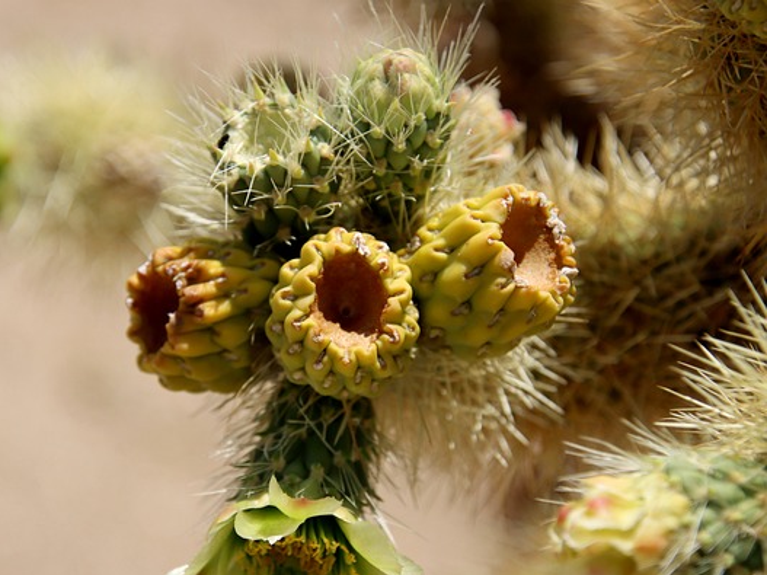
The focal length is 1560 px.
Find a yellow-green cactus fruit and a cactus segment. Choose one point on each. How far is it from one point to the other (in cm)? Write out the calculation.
Yellow-green cactus fruit: pixel (492, 271), depth ≈ 21.4 cm
Cactus segment: pixel (399, 130), depth ≈ 22.4 cm
Difference across the image ≈ 2.4 cm
Depth difference = 22.4 − 21.4 = 1.0 cm
Straight-line distance = √(difference across the image² + depth difference²) = √(2.4² + 1.0²) = 2.6 cm
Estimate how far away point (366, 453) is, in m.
0.235
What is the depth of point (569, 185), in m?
0.279
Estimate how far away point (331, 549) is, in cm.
21.3
